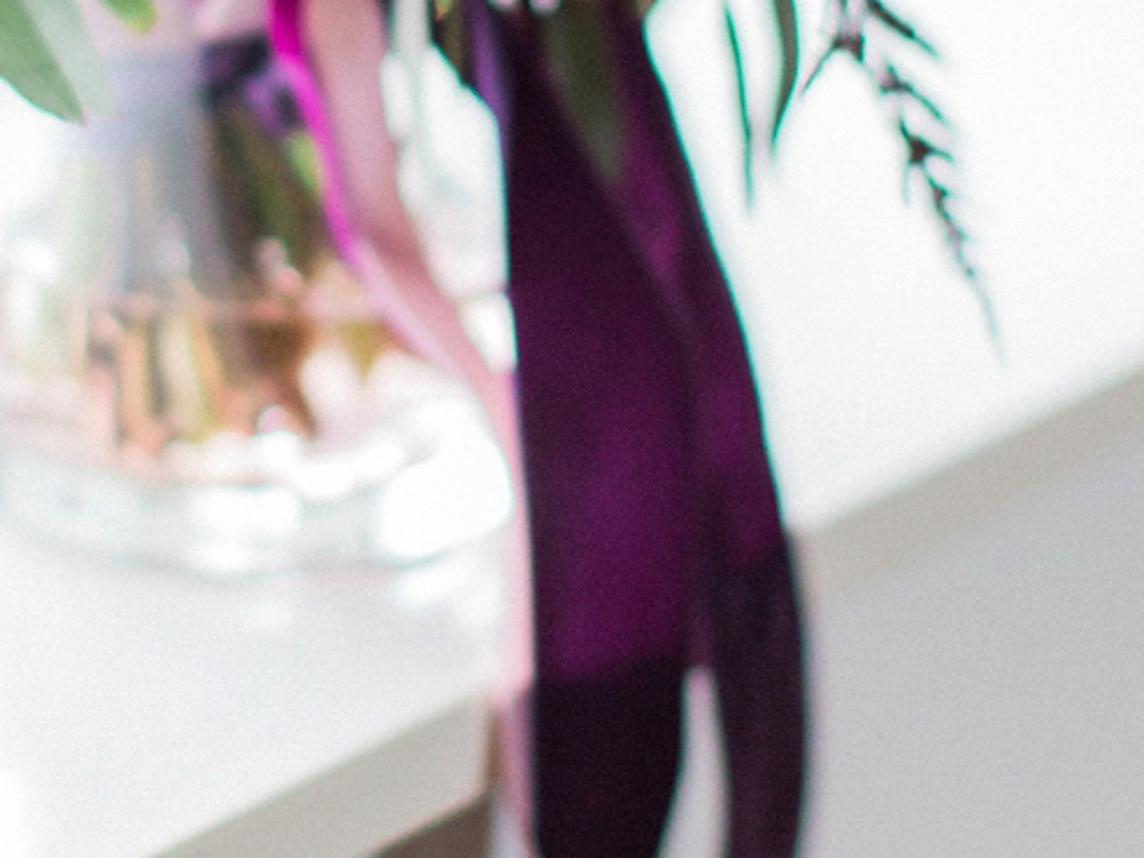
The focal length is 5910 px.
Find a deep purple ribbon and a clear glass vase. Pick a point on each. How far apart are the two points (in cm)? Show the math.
Deep purple ribbon: at (605, 824), depth ≈ 120.7 cm
Clear glass vase: at (224, 301), depth ≈ 123.0 cm
Gap in the image plane ≈ 13.2 cm
Depth gap = 123.0 − 120.7 = 2.3 cm
Total distance = √(gap in the image plane² + depth gap²) = √(13.2² + 2.3²) = 13.4 cm
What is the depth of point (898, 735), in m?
1.381
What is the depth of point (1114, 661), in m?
1.456
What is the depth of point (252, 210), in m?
1.224
